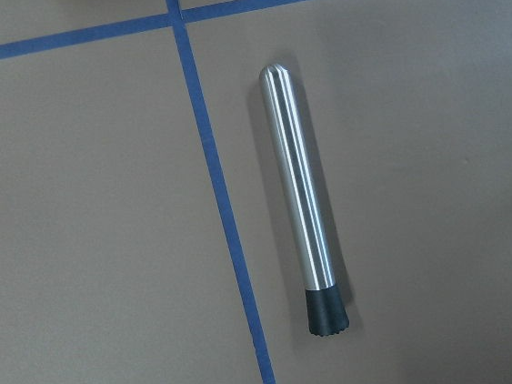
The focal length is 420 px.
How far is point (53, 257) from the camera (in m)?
0.310
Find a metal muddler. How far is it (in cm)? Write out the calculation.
Location: (326, 312)
Edge pixels: (267, 66), (331, 333)
Apparent size = √((331 − 267)² + (333 − 66)²) = 275 px
Real size ≈ 20.6 cm
Distance from the camera = focal length × real size / apparent size = 420 × 20.6 / 275 = 31.5 cm
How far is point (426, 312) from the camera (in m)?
0.361
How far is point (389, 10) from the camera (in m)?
0.342
